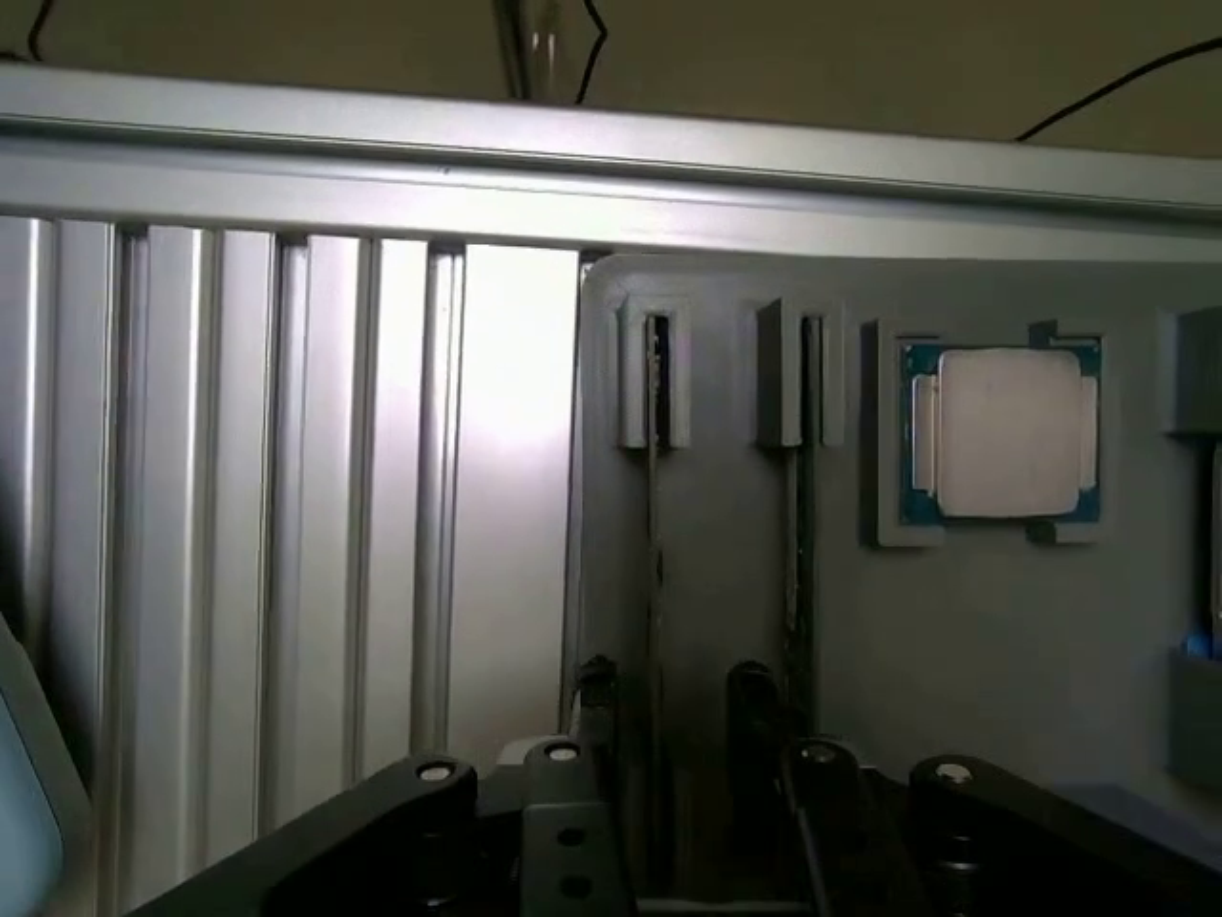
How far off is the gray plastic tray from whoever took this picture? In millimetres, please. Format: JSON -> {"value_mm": 202}
